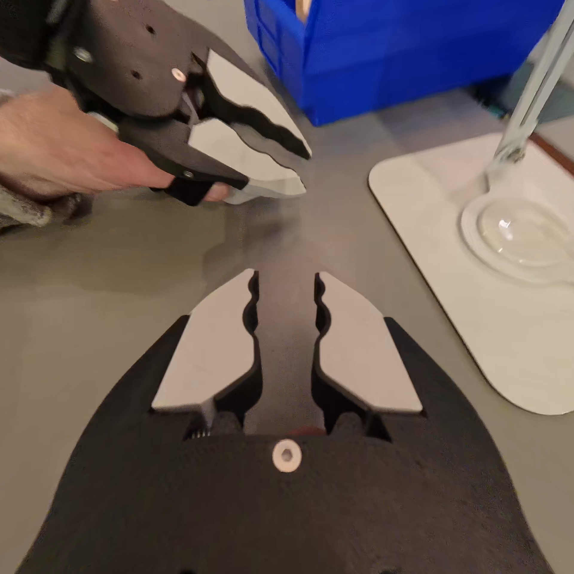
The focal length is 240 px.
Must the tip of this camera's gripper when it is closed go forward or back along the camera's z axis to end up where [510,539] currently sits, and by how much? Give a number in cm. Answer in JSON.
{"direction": "back", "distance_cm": 10.2}

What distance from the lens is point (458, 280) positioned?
0.178 meters

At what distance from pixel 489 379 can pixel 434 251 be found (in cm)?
9.5

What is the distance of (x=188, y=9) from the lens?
0.427 meters

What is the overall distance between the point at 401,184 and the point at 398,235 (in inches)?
2.22

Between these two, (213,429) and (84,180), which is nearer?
(213,429)

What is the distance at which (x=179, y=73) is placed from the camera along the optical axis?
0.443 feet

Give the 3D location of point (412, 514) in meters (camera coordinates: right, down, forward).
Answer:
(0.022, 0.040, 0.043)

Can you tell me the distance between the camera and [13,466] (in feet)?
0.469

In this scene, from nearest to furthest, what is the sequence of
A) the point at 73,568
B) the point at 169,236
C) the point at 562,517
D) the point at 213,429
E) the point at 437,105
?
1. the point at 73,568
2. the point at 213,429
3. the point at 562,517
4. the point at 169,236
5. the point at 437,105

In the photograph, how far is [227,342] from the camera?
82mm

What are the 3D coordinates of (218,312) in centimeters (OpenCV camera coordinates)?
(-2.7, 1.0, 9.5)

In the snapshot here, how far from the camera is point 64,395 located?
0.159m

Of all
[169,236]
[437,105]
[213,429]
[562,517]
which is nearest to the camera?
[213,429]

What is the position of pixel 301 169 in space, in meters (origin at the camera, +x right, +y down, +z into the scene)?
(0.015, -0.118, 0.241)

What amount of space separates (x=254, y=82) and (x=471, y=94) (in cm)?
28.6

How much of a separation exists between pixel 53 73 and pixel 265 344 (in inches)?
7.00

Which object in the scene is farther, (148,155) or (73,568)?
(148,155)

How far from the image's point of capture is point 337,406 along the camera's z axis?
2.76 inches

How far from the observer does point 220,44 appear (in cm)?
15.4

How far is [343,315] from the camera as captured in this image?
0.311 ft

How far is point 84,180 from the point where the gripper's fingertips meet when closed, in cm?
15.6

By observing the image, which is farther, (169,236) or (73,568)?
(169,236)

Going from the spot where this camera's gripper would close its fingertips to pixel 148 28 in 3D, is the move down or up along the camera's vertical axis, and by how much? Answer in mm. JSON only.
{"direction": "up", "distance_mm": 132}

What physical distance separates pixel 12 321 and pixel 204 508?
24.0cm

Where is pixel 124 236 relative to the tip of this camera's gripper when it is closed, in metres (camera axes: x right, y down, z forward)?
(-0.144, -0.037, 0.069)

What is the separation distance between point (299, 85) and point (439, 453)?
28.5 cm
